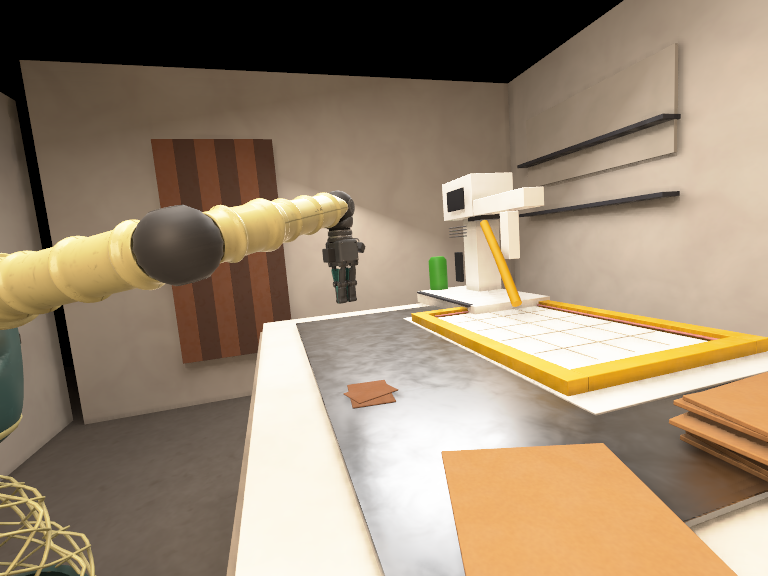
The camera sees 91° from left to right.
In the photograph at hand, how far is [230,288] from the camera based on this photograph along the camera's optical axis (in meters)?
2.74

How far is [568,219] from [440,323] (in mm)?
2021

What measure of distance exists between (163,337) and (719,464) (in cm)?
301.6

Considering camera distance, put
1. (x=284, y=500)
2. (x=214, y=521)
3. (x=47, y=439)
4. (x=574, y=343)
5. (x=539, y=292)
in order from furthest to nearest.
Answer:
(x=539, y=292) → (x=47, y=439) → (x=214, y=521) → (x=574, y=343) → (x=284, y=500)

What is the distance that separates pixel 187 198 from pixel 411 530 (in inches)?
107.72

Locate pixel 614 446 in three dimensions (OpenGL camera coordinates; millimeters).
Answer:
(340, -234, -557)

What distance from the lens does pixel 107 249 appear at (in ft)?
1.72

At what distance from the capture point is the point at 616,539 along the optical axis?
1.261 feet

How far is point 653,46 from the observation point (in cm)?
209.2

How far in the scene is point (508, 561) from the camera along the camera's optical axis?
36.9 cm

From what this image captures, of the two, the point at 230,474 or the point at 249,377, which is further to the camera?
the point at 249,377

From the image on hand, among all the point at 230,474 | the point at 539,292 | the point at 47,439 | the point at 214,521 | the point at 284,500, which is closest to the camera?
the point at 284,500

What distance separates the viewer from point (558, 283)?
117.66 inches

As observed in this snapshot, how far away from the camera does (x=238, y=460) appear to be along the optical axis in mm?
2016

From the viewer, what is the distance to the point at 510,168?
3403mm

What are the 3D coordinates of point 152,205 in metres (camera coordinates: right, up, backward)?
(-1.613, 0.575, -2.629)

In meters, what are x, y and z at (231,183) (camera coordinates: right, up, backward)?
(-1.083, 0.742, -2.678)

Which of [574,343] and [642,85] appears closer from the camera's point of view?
[574,343]

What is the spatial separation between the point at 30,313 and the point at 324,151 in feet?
8.42

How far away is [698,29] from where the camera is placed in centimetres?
187.5

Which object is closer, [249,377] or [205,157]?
[205,157]

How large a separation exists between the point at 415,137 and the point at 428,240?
0.85 m

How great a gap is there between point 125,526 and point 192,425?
3.051ft
